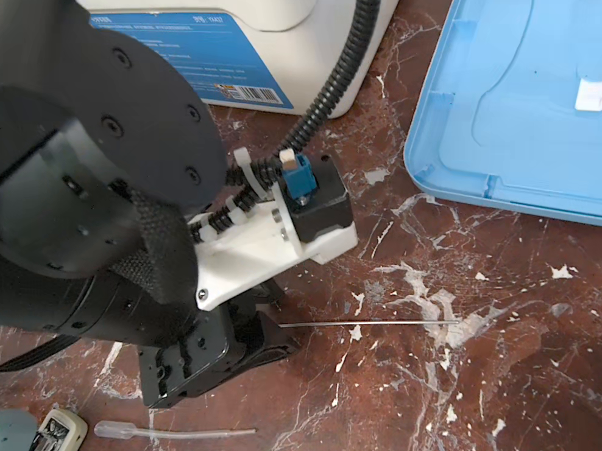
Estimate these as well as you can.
Could you tell me how far apart the spot at (103, 221) and the spot at (246, 323) really are?
Answer: distance from the spot at (103, 221) to the spot at (246, 323) is roughly 118 millimetres
Measure the spot at (483, 130) to the spot at (484, 336), straight line.
Answer: A straight line from the spot at (483, 130) to the spot at (484, 336) would be 150 millimetres long.
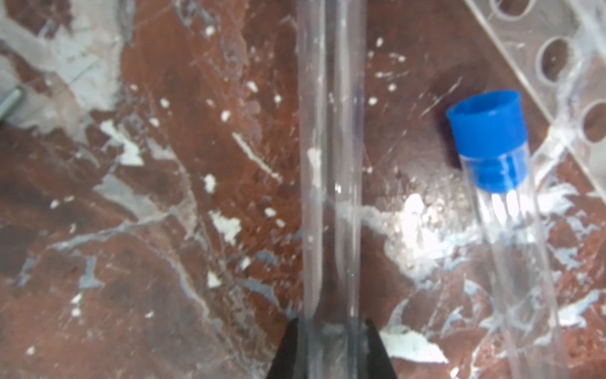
Could you tell me how far apart the spot at (261, 58) and the spot at (512, 231) really are?
Answer: distance from the spot at (261, 58) to the spot at (512, 231) is roughly 80 millimetres
Measure the spot at (366, 183) to the spot at (566, 65), straight line.
Answer: A straight line from the spot at (366, 183) to the spot at (566, 65) would be 58 millimetres long.
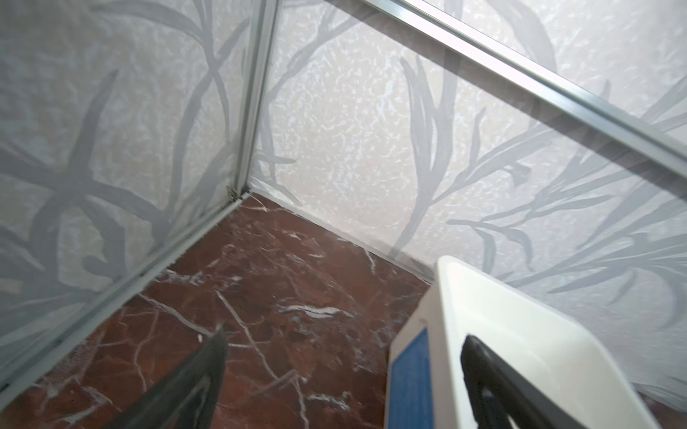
Could you tell me how far apart the spot at (303, 240) and the white bin near (464, 297) really are?
Answer: distance from the spot at (303, 240) to the white bin near (464, 297) is roughly 296 millimetres
Measure the spot at (318, 79) to the spot at (477, 295), straight line.
Answer: A straight line from the spot at (318, 79) to the spot at (477, 295) would be 414 millimetres long.
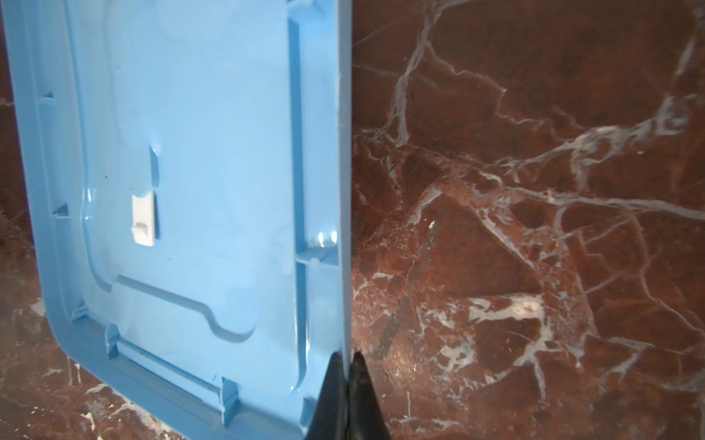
Could you tell me how far apart the blue lid near (191, 191) and the spot at (619, 144) really are?
Answer: distance from the blue lid near (191, 191) to the spot at (619, 144) is roughly 255 millimetres
Measure the spot at (398, 304) to the spot at (155, 31), straight line.
Answer: A straight line from the spot at (398, 304) to the spot at (155, 31) would be 206 millimetres long.
